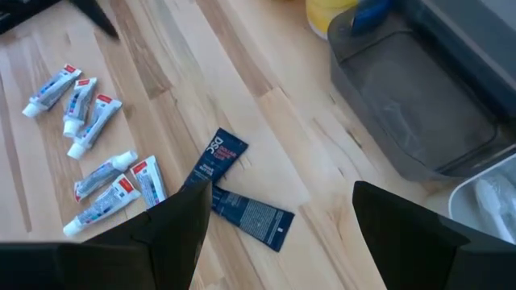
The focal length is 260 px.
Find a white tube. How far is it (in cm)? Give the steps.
Position in the image: (121, 193)
Endpoints: (71, 235), (131, 184)
Span in pixels = sqrt((131 - 71)**2 + (235 - 184)**2) = 79 px
Actual span ~ 10.5 cm
Depth = focal length * actual span / span in pixels = 260 * 10.5 / 79 = 34.6 cm
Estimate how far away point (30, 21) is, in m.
0.481
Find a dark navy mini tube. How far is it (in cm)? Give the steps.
Position in the image: (226, 147)
Endpoints: (201, 156), (225, 171)
Span in pixels = sqrt((225 - 201)**2 + (171 - 156)**2) = 28 px
Actual span ~ 3.6 cm
Depth = focal length * actual span / span in pixels = 260 * 3.6 / 28 = 33.4 cm
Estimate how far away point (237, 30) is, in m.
0.393
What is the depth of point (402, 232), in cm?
7.5
